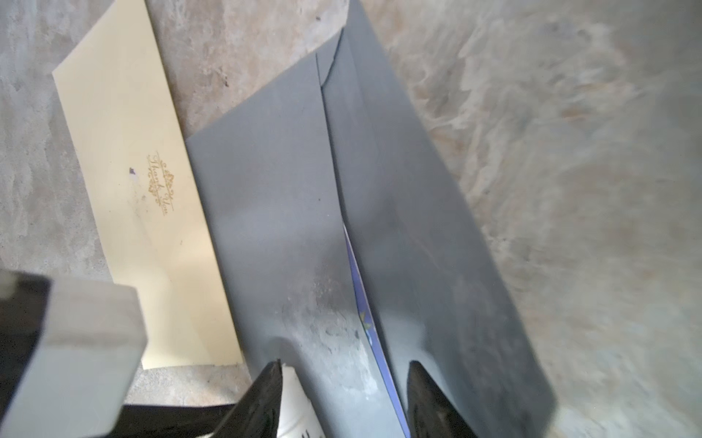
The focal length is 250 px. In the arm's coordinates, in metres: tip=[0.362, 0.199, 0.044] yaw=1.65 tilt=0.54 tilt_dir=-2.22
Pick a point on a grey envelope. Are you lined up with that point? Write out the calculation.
Grey envelope: pixel (320, 156)
Spot straight below the gripper: (356, 343)
Offset right in the picture ≈ -0.019 m
Offset up in the picture ≈ 0.083 m
Picture right, in the arm's axes = (cos(yaw), sin(yaw)) = (cos(1.65), sin(1.65)) = (-0.079, 0.997)
Picture up, in the arm's axes = (-sin(yaw), cos(yaw)) = (-0.997, -0.079)
Move = offset right × picture right + offset up × picture up = -0.019 × (-0.079, 0.997) + 0.083 × (-0.997, -0.079) = (-0.081, -0.025) m
New position = tip + move = (0.362, 0.199) + (-0.081, -0.025) = (0.281, 0.174) m
Distance to move = √((-0.081)² + (-0.025)²) = 0.085 m
Lined up (within 0.02 m)? 0.085 ≥ 0.02, so no
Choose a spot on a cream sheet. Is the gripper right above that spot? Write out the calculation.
Cream sheet: pixel (110, 78)
Spot straight below the gripper: (356, 343)
Offset right in the picture ≈ -0.169 m
Offset up in the picture ≈ 0.139 m
Picture right, in the arm's axes = (cos(yaw), sin(yaw)) = (cos(1.65), sin(1.65)) = (-0.079, 0.997)
Picture up, in the arm's axes = (-sin(yaw), cos(yaw)) = (-0.997, -0.079)
Move = offset right × picture right + offset up × picture up = -0.169 × (-0.079, 0.997) + 0.139 × (-0.997, -0.079) = (-0.125, -0.179) m
New position = tip + move = (0.362, 0.199) + (-0.125, -0.179) = (0.237, 0.020) m
Distance to move = √((-0.125)² + (-0.179)²) = 0.218 m
Lined up (within 0.02 m)? 0.218 ≥ 0.02, so no
